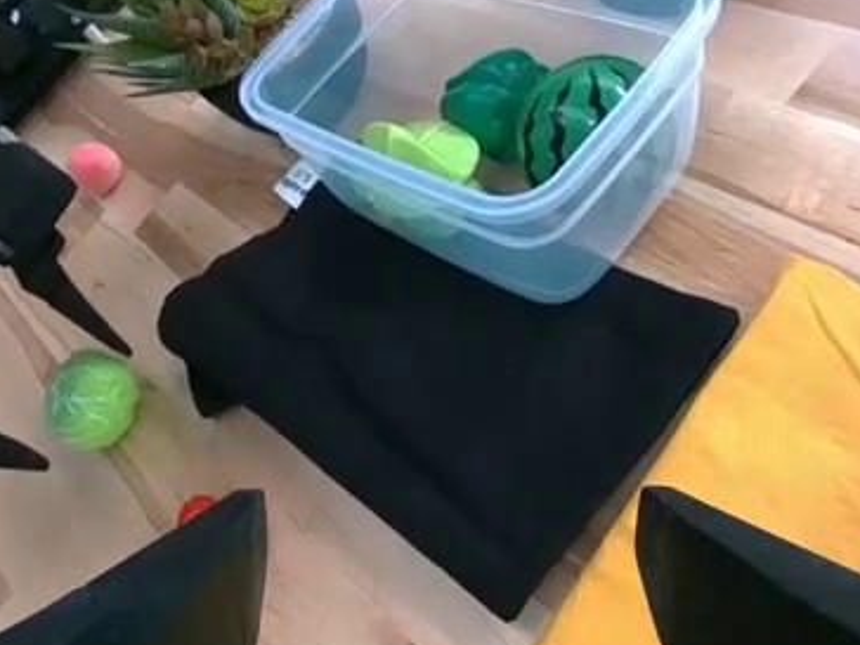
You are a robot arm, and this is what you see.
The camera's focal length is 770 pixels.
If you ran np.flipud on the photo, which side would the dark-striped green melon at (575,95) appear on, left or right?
right
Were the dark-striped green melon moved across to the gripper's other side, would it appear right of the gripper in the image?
no
